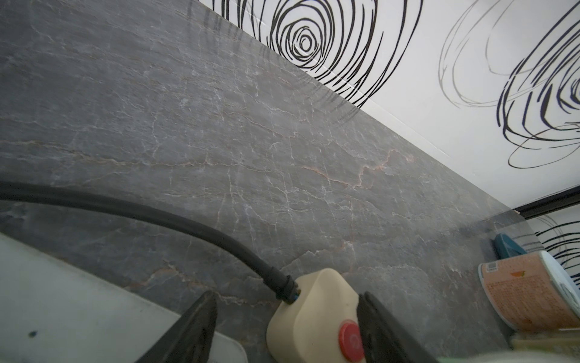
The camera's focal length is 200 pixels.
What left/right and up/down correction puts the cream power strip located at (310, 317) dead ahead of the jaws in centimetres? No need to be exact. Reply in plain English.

In the wrist camera view, aligning the jaws with the cream power strip located at (310, 317) takes a move of 1 centimeter to the right and 1 centimeter down.

